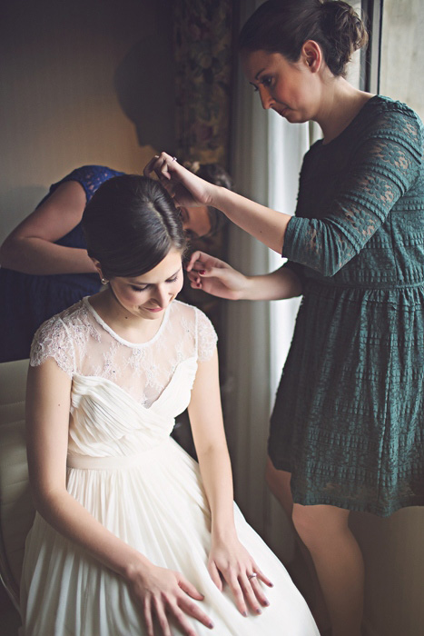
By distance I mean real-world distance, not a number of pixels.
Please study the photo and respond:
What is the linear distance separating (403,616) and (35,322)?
4.62 feet

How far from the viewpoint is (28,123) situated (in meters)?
1.48

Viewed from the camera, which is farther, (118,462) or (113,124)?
(113,124)

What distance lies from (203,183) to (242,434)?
125 centimetres

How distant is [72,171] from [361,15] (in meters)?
0.97

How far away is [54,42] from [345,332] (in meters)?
1.15

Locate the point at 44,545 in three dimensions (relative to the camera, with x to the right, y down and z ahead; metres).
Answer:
(-0.35, 0.48, 1.10)

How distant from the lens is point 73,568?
103cm

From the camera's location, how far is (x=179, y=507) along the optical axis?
1.16 metres

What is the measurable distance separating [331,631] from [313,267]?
1.24 meters

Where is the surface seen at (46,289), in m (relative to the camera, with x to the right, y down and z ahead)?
(-0.48, -0.08, 1.52)

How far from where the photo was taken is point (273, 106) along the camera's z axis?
121 centimetres

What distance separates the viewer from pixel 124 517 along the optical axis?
1106 mm

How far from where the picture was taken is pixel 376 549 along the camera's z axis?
5.47 feet

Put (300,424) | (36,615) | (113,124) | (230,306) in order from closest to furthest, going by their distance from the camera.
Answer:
(36,615) → (300,424) → (113,124) → (230,306)

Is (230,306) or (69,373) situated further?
(230,306)

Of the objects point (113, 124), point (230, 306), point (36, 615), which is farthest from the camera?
point (230, 306)

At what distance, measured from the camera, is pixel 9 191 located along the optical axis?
4.84 feet

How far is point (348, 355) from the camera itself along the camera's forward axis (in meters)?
1.22

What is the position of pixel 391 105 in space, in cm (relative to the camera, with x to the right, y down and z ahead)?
(37, -44, 108)

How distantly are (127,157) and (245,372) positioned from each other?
897 mm

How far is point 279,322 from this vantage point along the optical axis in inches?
73.4

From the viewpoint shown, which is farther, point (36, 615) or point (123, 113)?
point (123, 113)
